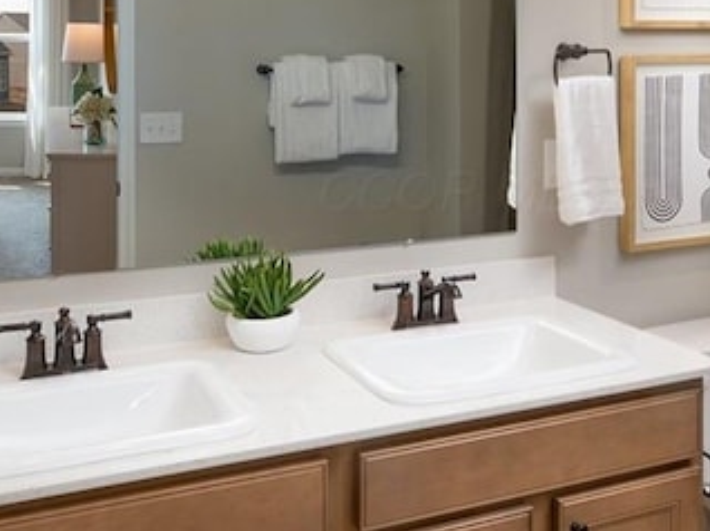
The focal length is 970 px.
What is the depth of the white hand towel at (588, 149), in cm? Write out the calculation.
Endpoints: (582, 75), (591, 222)
Real size ≈ 35.6 cm
Apparent size = √((591 − 582)² + (222 − 75)²) = 147 px
Distance from the camera = focal length × real size / apparent size = 970 × 35.6 / 147 = 234.9 cm
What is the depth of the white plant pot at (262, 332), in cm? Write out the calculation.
Endpoints: (225, 329), (299, 324)
Real size ≈ 15.0 cm
Apparent size = √((299 − 225)² + (329 − 324)²) = 74 px
Distance from the camera = focal length × real size / apparent size = 970 × 15.0 / 74 = 196.6 cm
